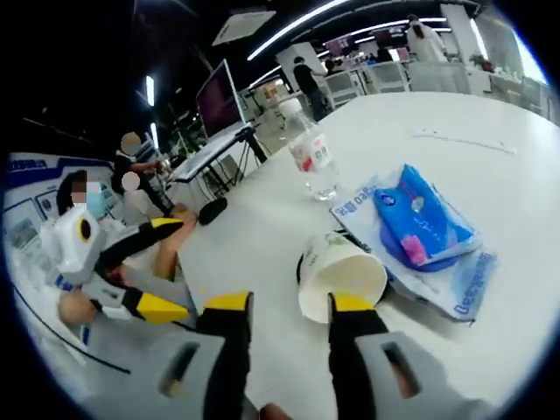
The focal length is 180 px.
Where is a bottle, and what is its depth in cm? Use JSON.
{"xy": [308, 148], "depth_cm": 25.6}
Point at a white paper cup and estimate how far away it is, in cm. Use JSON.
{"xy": [335, 266], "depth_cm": 12.9}
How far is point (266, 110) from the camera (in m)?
4.759
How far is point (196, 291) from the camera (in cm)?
28.6
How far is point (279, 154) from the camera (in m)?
0.622
